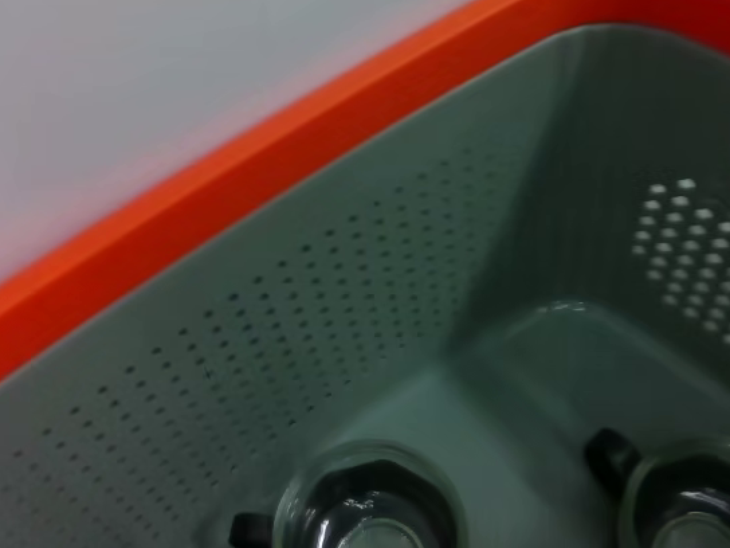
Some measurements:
the spot at pixel 4,328 range from camera ... 22.1 cm.
the spot at pixel 103,517 range from camera ... 30.7 cm.
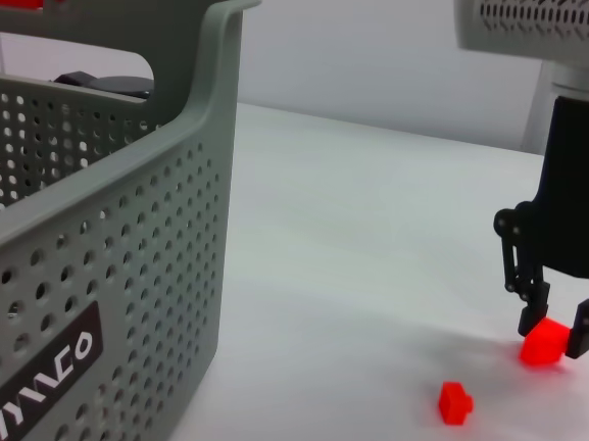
the spot at pixel 285,152 range from camera ... 67.5 cm.
the spot at pixel 291,399 range from camera ... 32.6 cm.
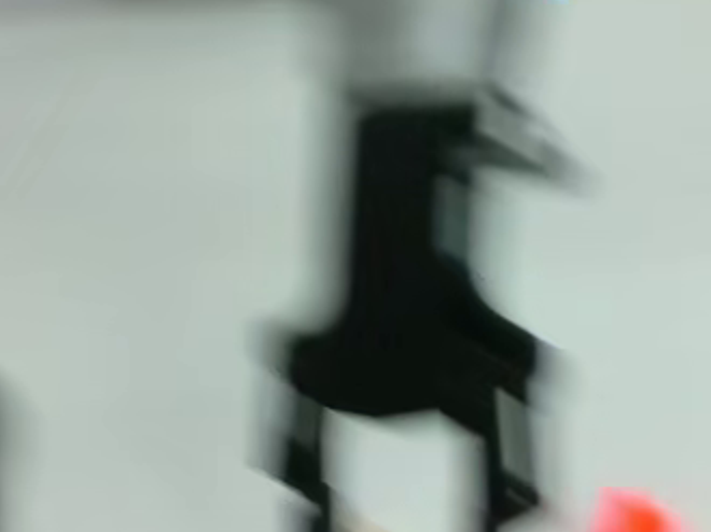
the spot at pixel 194,505 range from camera ... 50.7 cm.
the spot at pixel 315,246 range from camera ... 61.2 cm.
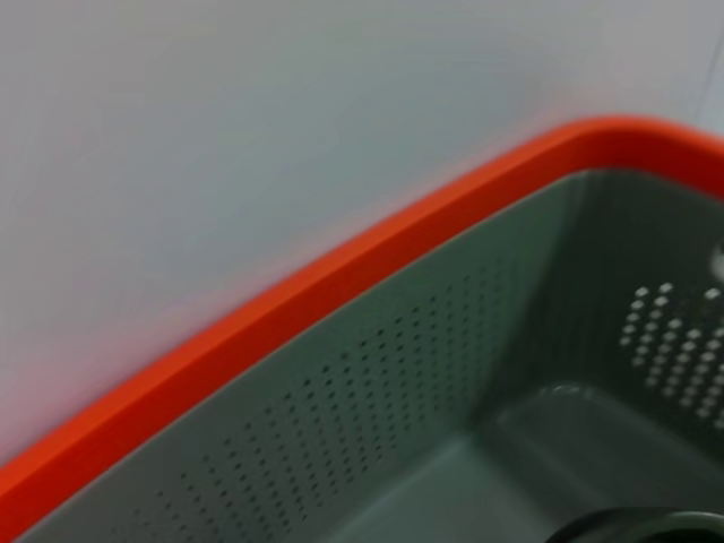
the spot at pixel 224,197 range from camera ... 22.4 cm.
the spot at pixel 397,146 range from camera ... 26.1 cm.
